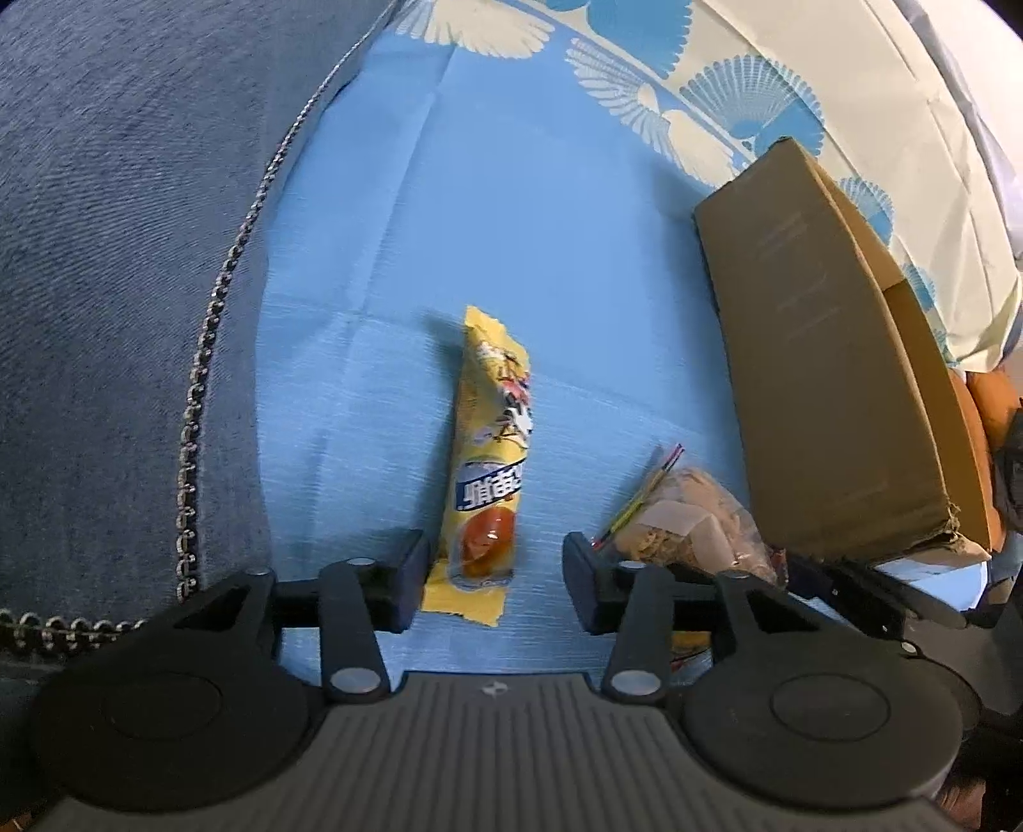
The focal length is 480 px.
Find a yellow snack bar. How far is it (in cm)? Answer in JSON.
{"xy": [470, 576], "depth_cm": 15.6}
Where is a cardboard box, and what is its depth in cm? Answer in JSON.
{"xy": [861, 463], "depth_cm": 21.2}
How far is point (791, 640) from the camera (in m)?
0.062
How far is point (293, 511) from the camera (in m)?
0.154
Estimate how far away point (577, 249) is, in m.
0.286
